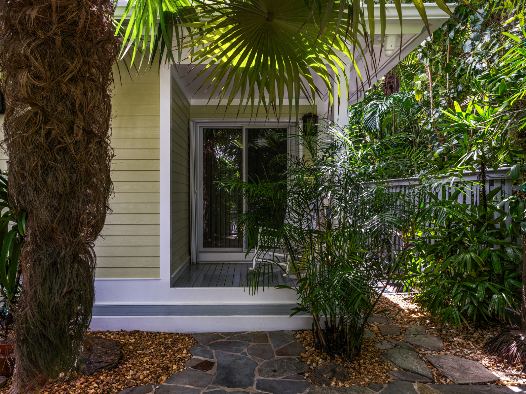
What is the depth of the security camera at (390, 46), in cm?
295.0
